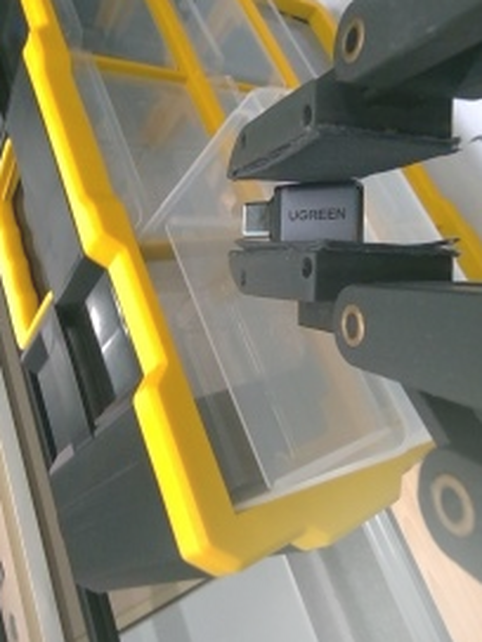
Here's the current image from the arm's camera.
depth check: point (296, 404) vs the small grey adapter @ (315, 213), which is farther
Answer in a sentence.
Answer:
Point (296, 404) is more distant.
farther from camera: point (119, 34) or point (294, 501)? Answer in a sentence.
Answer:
I'd go with point (119, 34).
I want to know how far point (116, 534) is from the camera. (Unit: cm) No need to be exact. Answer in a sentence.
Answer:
Its depth is about 23 centimetres.
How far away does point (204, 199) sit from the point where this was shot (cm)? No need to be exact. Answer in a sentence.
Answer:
Its depth is about 21 centimetres.
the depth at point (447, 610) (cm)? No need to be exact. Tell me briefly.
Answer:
About 50 centimetres.
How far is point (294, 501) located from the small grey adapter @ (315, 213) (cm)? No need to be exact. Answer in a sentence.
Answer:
My estimate is 14 centimetres.
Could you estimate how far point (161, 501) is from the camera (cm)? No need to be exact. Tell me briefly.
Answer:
Depth: 19 centimetres.
